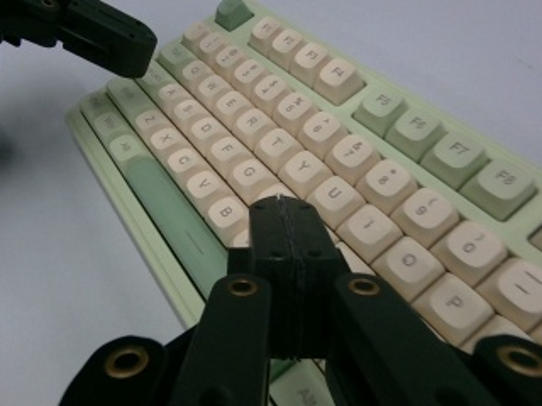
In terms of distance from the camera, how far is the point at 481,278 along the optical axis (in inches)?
4.97

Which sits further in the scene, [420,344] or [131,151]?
[131,151]

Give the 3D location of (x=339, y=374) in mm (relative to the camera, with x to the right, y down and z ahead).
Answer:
(12, 31, 68)

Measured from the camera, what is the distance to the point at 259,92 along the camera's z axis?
0.19 m

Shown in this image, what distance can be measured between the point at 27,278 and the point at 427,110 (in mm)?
210

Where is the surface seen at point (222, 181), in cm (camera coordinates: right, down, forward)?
(-2.2, -1.0, 16.7)

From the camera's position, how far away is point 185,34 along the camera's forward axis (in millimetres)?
224

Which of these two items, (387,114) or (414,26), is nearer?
(387,114)

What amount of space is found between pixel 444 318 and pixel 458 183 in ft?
0.17

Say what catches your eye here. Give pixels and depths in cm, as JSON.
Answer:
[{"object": "keyboard", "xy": [363, 127], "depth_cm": 17.0}]

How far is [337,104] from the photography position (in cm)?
18.0

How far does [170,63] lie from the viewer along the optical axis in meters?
0.21

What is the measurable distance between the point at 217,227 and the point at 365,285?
0.299 feet

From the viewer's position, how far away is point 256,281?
70mm

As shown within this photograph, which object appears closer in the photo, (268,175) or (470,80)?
(268,175)

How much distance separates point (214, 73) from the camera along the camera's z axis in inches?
8.01

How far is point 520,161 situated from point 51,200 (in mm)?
234

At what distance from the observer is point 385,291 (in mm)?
67
